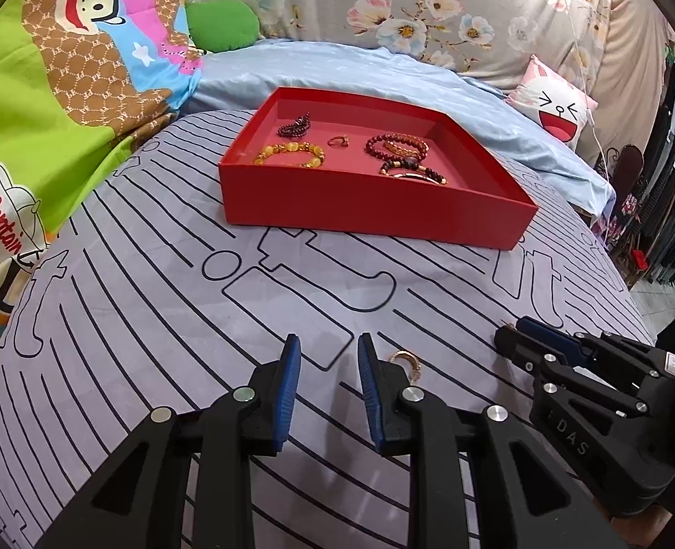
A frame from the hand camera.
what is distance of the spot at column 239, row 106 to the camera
Roughly 41.6 centimetres
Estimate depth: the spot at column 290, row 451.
Roughly 10.5 centimetres
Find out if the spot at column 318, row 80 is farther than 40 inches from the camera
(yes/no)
No
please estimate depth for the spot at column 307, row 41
Roughly 86.9 centimetres
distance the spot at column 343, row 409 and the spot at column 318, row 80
Roughly 49.6 centimetres
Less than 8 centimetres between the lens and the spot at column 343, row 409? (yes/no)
No
